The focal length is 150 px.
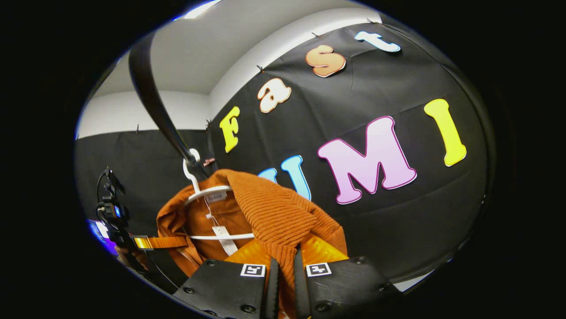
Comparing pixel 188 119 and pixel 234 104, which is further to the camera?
pixel 188 119

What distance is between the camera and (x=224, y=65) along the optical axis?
1539 mm

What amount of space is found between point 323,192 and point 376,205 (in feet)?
0.744

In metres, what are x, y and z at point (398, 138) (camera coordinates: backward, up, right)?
(-0.356, 0.094, 0.388)

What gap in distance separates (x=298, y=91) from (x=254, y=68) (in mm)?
1205

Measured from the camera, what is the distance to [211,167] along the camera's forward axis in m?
1.078

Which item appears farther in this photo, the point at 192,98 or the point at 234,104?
the point at 192,98

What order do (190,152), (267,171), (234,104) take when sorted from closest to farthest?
(190,152) → (267,171) → (234,104)

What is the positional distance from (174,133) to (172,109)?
2.249 m

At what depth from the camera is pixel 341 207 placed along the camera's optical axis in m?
0.495

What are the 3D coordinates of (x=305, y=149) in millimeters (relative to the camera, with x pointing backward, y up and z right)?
(-586, 62, 92)

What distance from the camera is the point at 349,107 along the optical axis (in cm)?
46.2

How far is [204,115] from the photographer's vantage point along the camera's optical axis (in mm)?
1811

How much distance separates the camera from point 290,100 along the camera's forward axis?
2.065 feet

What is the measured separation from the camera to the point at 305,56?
561 mm

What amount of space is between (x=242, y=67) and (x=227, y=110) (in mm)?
1117

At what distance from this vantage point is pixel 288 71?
632 mm

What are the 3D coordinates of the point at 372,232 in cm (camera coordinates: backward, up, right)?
(-41.6, -31.2, 35.0)

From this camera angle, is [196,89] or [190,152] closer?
[190,152]

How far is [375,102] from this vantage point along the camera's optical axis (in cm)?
39.7

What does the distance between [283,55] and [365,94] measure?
0.618m

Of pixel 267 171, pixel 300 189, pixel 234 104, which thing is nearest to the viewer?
pixel 300 189

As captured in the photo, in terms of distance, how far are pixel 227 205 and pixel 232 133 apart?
845mm
